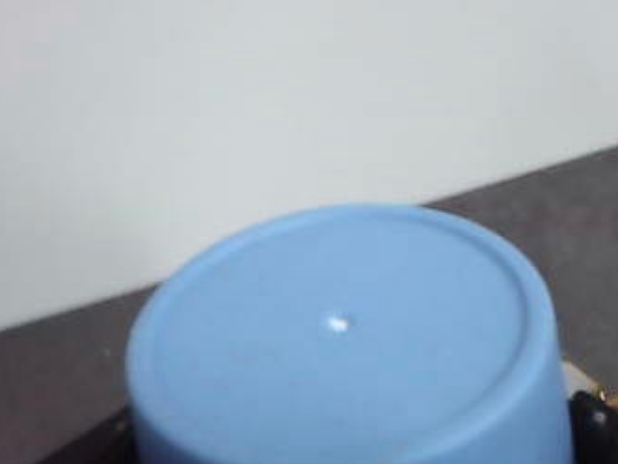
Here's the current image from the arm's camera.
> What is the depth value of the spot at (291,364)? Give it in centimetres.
About 10.0 centimetres.
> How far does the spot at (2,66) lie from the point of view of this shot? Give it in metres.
About 0.603 metres.
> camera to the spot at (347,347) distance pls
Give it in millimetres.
About 101 millimetres.
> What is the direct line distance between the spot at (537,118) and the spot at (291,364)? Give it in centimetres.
About 79.9 centimetres.
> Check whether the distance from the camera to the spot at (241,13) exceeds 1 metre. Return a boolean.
False
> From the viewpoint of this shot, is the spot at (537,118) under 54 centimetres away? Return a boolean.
False
